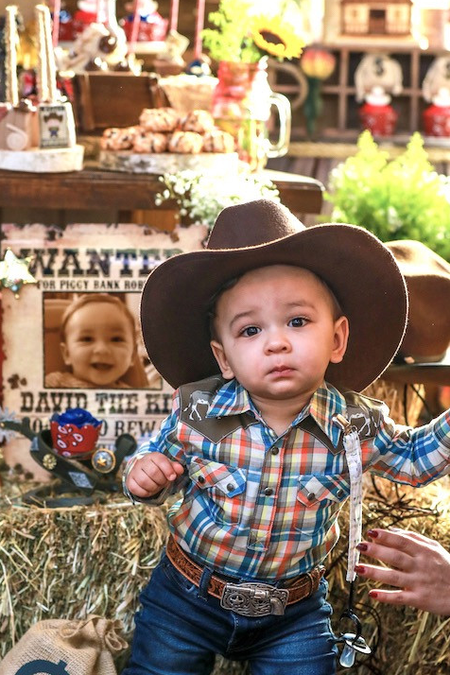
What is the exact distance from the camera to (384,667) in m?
2.11

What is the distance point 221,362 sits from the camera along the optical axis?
76.1 inches

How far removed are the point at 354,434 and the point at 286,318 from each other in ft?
0.68

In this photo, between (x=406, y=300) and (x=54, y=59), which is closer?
(x=406, y=300)

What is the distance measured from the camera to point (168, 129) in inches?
98.3

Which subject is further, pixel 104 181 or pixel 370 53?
pixel 370 53

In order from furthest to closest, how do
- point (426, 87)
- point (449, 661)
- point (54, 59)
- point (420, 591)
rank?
point (426, 87) > point (54, 59) > point (449, 661) > point (420, 591)

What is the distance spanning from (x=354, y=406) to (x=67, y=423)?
22.9 inches

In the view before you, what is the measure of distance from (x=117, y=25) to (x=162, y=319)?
4.50 feet

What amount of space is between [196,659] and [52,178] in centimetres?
99

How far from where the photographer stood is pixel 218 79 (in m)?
2.73

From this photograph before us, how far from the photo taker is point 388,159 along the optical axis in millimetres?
3910

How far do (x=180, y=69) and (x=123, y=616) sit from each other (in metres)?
1.52

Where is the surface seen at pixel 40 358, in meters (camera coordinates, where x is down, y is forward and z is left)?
(0.04, 2.40, 0.35)

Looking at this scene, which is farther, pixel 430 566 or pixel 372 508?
pixel 372 508

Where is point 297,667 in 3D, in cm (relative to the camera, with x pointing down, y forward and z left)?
(51, 191, -11)

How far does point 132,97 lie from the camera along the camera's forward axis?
282 cm

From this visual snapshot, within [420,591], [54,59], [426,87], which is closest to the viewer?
[420,591]

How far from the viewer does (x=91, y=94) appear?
2.83 meters

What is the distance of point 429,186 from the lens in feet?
8.90

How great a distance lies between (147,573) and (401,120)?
234 centimetres

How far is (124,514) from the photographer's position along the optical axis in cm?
216

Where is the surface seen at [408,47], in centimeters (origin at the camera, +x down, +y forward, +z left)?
(-90, 394, -57)
